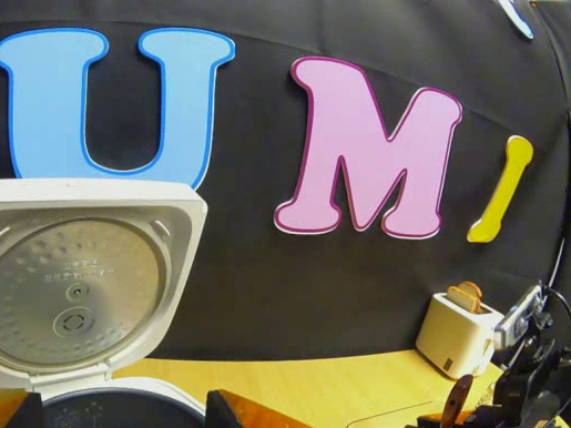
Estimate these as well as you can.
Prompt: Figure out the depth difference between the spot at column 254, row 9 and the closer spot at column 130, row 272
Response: About 141 mm further away.

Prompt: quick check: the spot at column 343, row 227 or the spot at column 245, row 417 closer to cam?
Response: The spot at column 245, row 417, it seems.

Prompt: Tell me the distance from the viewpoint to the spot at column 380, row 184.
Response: It's about 589 mm away.

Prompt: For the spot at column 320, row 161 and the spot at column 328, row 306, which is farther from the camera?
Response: The spot at column 328, row 306 is the farther one.

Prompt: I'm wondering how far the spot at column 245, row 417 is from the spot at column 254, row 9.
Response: I get 531 mm.

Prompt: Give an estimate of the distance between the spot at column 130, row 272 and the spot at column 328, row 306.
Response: They're about 446 mm apart.

